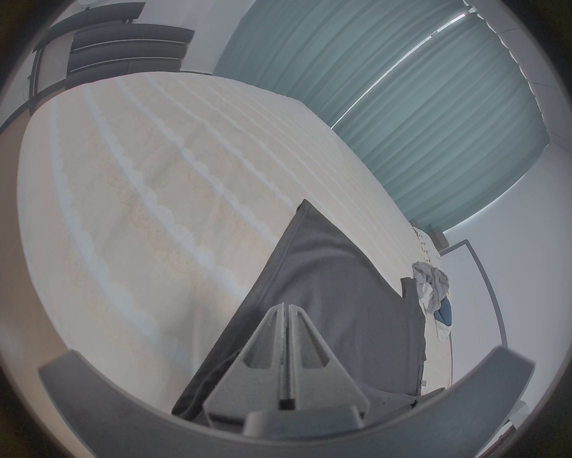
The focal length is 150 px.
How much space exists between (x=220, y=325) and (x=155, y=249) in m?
0.09

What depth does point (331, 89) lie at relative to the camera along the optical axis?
3.521 feet

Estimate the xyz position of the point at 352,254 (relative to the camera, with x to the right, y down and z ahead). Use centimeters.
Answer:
(12.6, 4.8, 27.3)

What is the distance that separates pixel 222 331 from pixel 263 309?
4.3 centimetres

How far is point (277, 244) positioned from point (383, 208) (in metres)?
0.71

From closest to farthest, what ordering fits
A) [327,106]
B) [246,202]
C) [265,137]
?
[246,202]
[265,137]
[327,106]

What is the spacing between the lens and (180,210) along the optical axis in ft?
0.46

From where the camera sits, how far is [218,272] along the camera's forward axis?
0.447 ft

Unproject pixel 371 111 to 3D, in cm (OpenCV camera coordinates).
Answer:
(77.8, -105.2, 106.0)

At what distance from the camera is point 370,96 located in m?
0.98

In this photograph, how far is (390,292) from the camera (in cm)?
30.9

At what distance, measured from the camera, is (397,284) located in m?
0.38

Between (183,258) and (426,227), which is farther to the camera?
(426,227)

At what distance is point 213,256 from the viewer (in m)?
0.14

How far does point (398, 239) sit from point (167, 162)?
79.3cm

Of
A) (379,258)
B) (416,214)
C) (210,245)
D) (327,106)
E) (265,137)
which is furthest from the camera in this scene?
(416,214)

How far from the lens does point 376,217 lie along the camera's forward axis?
52.7 centimetres

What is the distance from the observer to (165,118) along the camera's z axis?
17.6 cm

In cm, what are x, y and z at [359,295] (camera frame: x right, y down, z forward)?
(12.6, 11.2, 23.3)

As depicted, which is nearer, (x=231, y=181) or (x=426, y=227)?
(x=231, y=181)

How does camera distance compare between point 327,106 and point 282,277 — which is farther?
point 327,106

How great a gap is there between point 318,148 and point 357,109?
3.672ft

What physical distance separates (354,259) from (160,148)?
1.163 feet
